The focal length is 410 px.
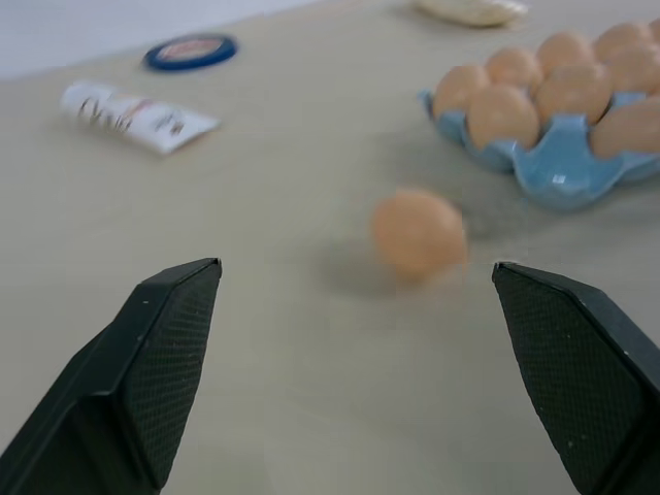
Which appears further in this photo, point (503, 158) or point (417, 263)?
point (503, 158)

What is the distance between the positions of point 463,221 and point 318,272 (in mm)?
89

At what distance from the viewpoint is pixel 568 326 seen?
72 mm

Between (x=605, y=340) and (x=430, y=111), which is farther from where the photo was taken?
(x=430, y=111)

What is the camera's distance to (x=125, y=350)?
0.061 meters

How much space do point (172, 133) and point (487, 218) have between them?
24.7 cm

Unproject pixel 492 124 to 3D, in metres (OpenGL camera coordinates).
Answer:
(0.095, 0.073, -0.235)

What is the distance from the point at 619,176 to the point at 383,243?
0.424 ft

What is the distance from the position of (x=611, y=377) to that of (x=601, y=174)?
19.4 centimetres

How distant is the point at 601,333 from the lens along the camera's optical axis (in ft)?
0.211

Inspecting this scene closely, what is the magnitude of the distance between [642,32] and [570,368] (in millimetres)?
329

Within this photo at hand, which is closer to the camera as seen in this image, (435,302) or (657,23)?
(435,302)

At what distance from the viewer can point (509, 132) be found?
0.230m

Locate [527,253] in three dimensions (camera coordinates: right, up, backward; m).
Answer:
(0.100, -0.002, -0.204)

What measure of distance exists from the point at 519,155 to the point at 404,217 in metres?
0.087

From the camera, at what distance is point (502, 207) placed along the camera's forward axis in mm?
233

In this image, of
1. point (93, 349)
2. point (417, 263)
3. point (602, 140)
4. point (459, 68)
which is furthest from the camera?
point (459, 68)

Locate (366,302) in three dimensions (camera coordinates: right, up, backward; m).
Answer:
(0.017, -0.025, -0.187)

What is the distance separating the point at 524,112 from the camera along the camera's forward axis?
23.3cm

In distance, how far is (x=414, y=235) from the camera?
0.177 metres

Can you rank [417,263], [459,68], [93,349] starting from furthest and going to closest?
[459,68]
[417,263]
[93,349]

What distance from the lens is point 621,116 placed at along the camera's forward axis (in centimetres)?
22.4

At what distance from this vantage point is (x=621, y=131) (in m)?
0.217
